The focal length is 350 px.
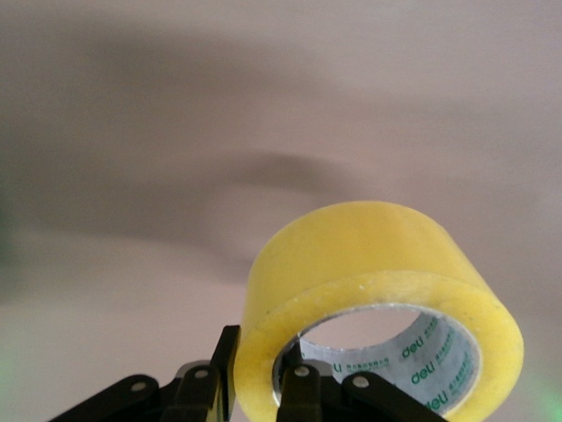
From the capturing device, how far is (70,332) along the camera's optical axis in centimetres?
32.7

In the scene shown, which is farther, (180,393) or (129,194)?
(129,194)

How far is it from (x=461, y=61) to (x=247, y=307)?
201 millimetres

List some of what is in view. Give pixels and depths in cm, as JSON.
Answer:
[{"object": "tape", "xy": [370, 283], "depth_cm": 10.6}]

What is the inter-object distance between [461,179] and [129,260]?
27.2 centimetres

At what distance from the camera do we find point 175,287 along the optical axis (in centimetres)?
30.3

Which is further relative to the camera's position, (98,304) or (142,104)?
(98,304)

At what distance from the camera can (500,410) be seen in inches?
17.65

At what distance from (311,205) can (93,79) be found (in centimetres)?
16.7

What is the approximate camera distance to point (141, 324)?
1.069 feet

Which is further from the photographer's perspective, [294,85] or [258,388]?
[294,85]

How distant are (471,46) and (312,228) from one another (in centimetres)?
17.1

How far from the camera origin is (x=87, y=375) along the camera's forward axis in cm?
36.4

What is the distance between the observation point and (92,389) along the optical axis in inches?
14.88

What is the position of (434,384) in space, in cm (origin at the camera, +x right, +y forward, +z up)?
(6.6, 14.7, -7.5)

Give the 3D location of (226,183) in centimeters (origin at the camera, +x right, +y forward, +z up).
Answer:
(-4.0, 25.3, 2.0)

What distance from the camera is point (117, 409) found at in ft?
0.32

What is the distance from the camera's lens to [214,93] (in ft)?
0.72
